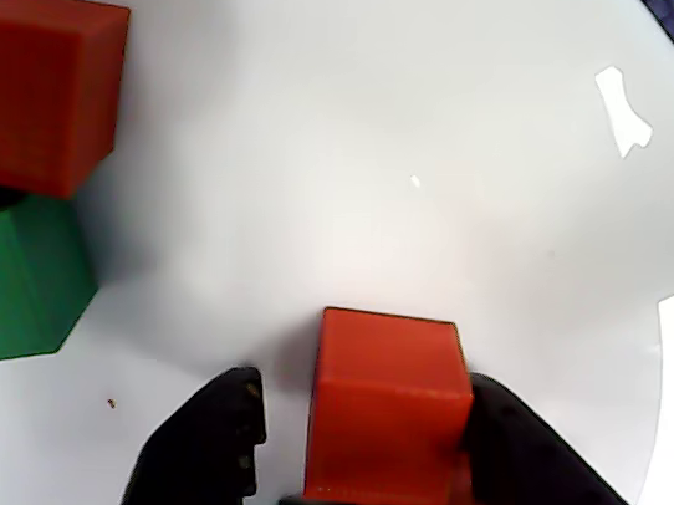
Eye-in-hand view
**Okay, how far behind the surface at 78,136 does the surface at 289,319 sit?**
1.0 inches.

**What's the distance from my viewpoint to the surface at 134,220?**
3.8 inches.

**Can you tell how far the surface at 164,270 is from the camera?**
3.9 inches.

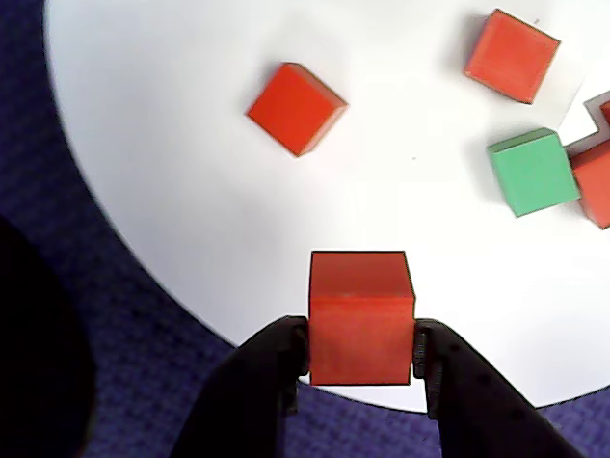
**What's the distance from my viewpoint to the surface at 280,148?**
7.4 inches.

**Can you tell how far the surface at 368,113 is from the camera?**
7.1 inches.

